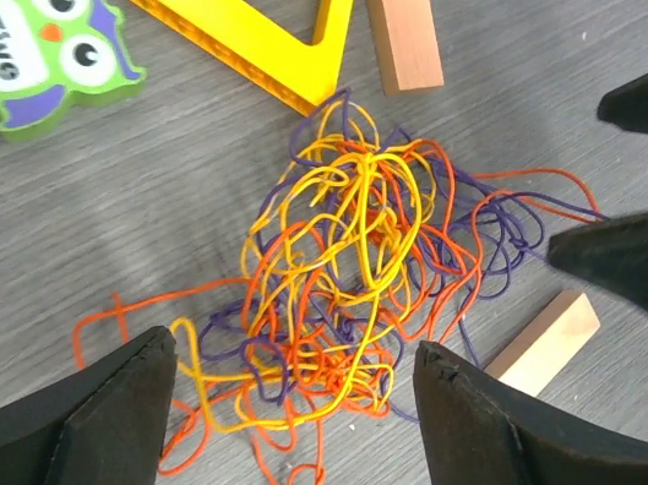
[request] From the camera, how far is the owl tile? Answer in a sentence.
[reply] The camera is 17.5cm from the owl tile.
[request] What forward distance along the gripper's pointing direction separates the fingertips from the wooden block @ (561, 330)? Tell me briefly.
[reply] The wooden block @ (561, 330): 7.8cm.
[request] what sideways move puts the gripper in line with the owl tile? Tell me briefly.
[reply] 9.3cm to the left, more or less.
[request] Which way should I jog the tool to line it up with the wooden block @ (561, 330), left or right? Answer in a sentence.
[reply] Pretty sure it's right.
